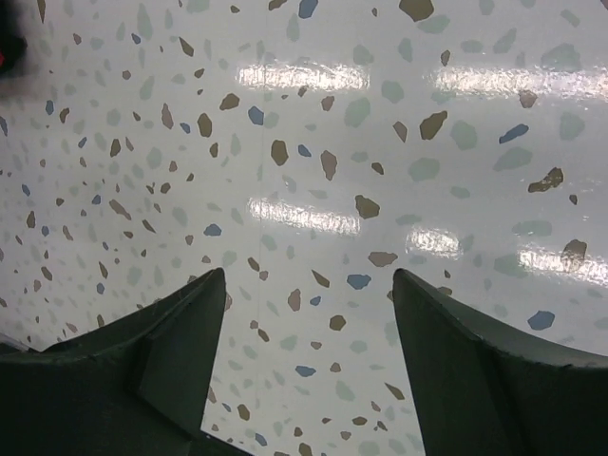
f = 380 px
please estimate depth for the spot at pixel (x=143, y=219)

It's roughly 14.2 in from the lens.

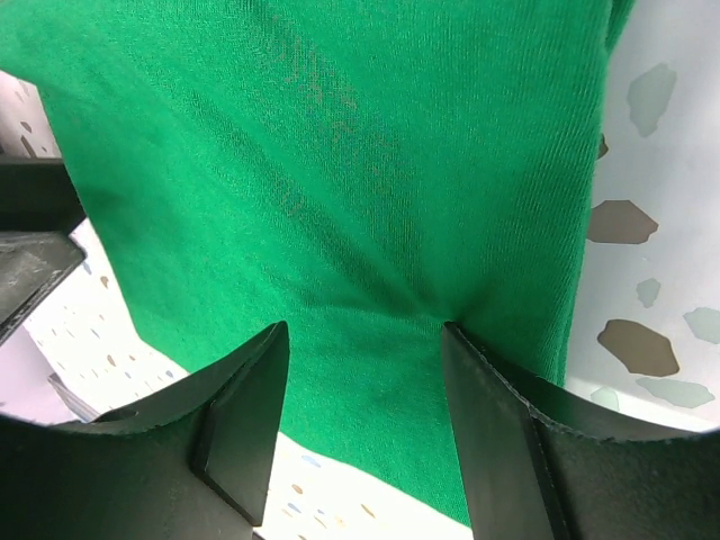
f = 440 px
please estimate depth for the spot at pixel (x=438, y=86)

It's roughly 4.0 in from the lens.

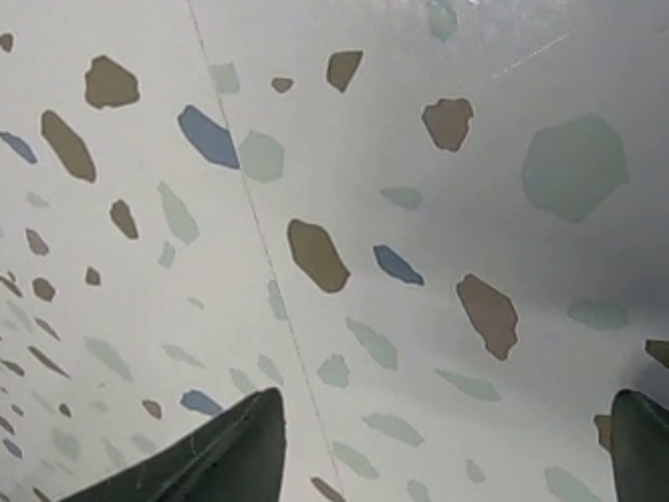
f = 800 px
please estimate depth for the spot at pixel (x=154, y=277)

It's roughly 8.6 in from the lens.

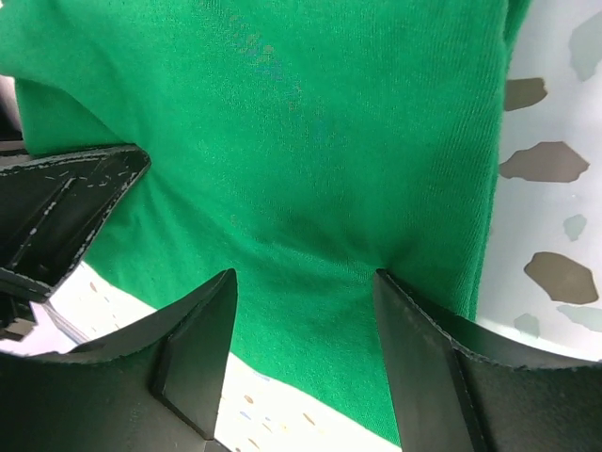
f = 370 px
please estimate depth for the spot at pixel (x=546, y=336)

It's roughly 5.0 in from the lens.

